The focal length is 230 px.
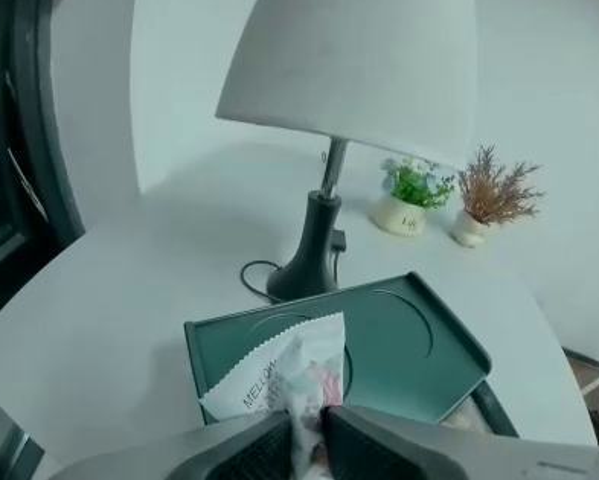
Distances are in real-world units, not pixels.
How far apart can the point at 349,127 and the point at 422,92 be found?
0.04 metres

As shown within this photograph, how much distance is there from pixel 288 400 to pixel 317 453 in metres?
0.03

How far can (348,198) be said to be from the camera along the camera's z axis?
598 mm

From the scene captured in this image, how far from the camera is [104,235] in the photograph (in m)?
0.31

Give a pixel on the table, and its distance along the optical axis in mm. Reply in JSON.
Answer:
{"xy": [110, 316], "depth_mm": 200}

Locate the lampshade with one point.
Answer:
(346, 31)

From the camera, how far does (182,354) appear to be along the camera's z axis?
188mm

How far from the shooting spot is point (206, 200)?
17.75 inches

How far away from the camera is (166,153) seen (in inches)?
19.20

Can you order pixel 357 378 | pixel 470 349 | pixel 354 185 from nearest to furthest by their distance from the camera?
pixel 357 378 < pixel 470 349 < pixel 354 185

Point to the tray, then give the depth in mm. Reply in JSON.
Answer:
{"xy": [424, 337], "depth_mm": 183}

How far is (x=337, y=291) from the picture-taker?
0.20m

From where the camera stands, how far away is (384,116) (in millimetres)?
104

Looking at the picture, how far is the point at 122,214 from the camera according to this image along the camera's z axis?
0.36 metres

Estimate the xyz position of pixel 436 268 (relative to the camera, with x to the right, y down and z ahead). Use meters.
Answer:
(0.277, 0.050, 0.423)

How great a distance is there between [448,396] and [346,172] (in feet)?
2.46

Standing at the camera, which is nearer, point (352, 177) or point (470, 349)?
point (470, 349)

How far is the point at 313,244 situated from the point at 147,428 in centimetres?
23.3

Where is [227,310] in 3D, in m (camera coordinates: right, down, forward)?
(-0.082, 0.079, 0.246)

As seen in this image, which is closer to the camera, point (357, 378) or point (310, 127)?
point (310, 127)
